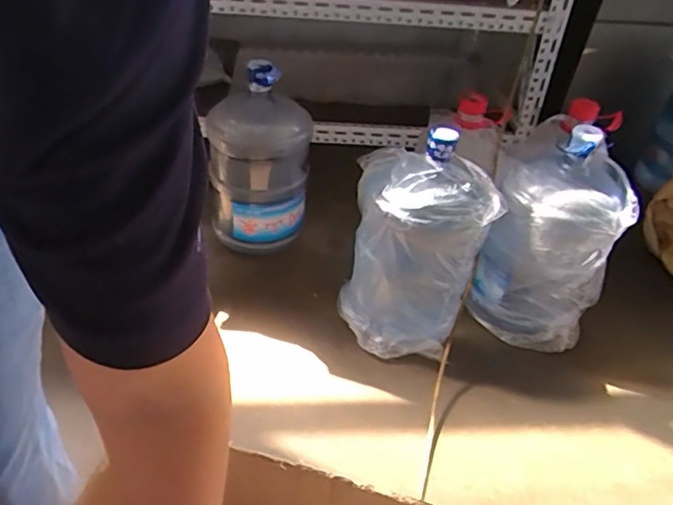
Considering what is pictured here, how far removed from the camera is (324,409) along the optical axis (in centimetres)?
112.3

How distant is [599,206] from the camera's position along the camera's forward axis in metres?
1.062

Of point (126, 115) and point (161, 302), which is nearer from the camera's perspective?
point (126, 115)

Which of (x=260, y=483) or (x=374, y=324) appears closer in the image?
(x=260, y=483)

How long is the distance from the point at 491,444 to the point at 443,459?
0.338 feet

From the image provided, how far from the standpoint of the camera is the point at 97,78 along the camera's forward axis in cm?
14.9

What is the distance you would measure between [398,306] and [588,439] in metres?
0.446

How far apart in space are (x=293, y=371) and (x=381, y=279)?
0.278 metres

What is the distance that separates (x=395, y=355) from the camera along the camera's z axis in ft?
3.912

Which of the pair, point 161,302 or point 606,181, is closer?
point 161,302

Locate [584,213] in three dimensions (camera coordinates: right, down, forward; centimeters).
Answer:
(46.3, -7.2, 105.7)

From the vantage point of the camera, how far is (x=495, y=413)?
1.163 m

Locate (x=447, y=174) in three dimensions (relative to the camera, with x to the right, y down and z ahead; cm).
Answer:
(20.4, -14.4, 102.7)

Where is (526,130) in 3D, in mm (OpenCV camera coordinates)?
(467, -300, 1384)

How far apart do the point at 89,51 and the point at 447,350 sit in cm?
113.3

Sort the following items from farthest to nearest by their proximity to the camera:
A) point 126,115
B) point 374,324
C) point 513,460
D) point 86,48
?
1. point 374,324
2. point 513,460
3. point 126,115
4. point 86,48

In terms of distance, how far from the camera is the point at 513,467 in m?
1.041

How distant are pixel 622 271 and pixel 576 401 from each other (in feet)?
1.428

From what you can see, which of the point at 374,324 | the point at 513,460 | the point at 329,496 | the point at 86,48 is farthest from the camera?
the point at 374,324

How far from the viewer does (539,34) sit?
1.227 m

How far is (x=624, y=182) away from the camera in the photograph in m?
1.104

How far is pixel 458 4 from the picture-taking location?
1195 mm

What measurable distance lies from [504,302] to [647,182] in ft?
2.189
